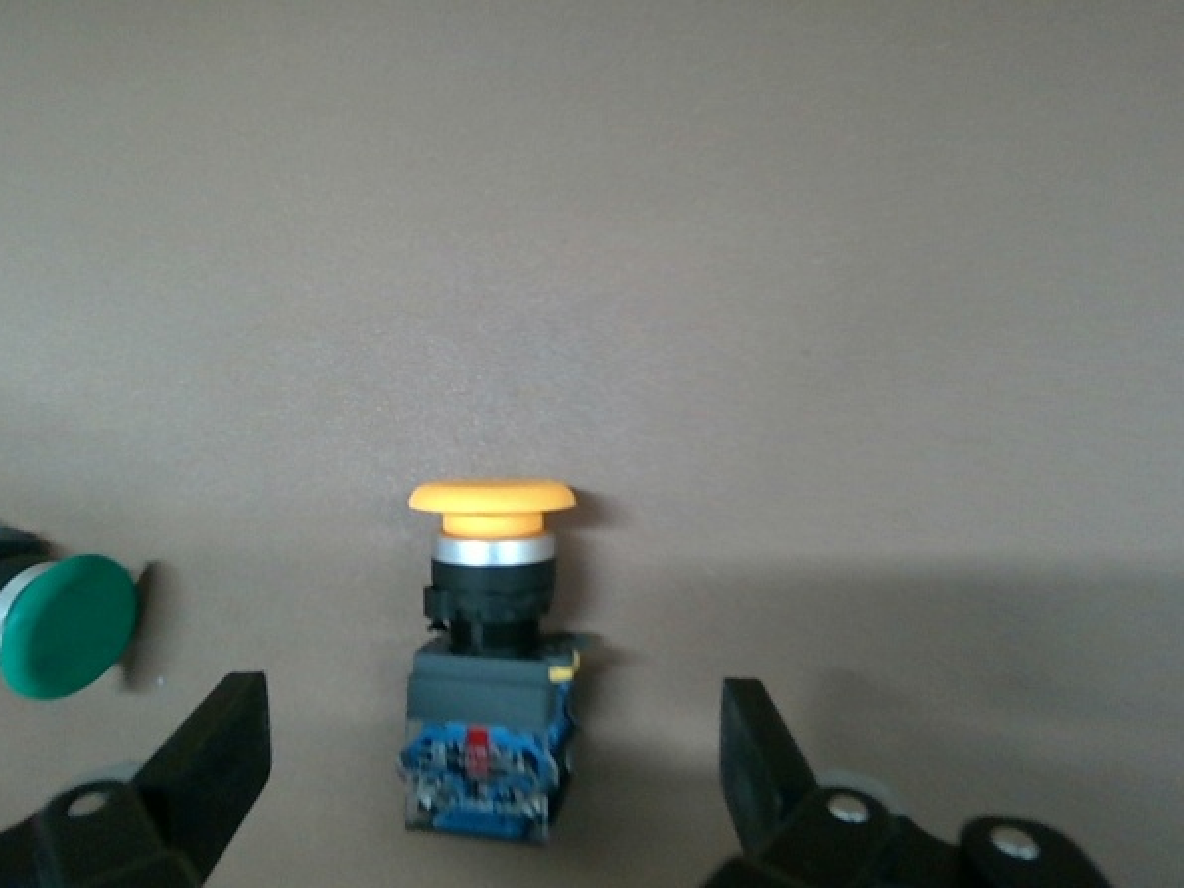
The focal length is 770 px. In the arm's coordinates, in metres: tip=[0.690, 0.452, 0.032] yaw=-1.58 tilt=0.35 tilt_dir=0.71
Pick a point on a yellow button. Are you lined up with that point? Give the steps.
Yellow button: pixel (489, 628)
Spot straight below the gripper: (505, 692)
Error right in the image ≈ -0.005 m
Error up in the image ≈ 0.013 m
Image right, in the arm's axes = (cos(yaw), sin(yaw)) = (cos(-1.58), sin(-1.58)) = (-0.009, -1.000)
Image up, in the arm's axes = (-sin(yaw), cos(yaw)) = (1.000, -0.009)
Move = error right × image right + error up × image up = -0.005 × (-0.009, -1.000) + 0.013 × (1.000, -0.009) = (0.013, 0.005) m
Target = tip + move = (0.690, 0.452) + (0.013, 0.005) = (0.703, 0.457) m
Length of the move = √(0.013² + 0.005²) = 0.014 m
Lined up (within 0.02 m)? 0.014 < 0.02, so yes
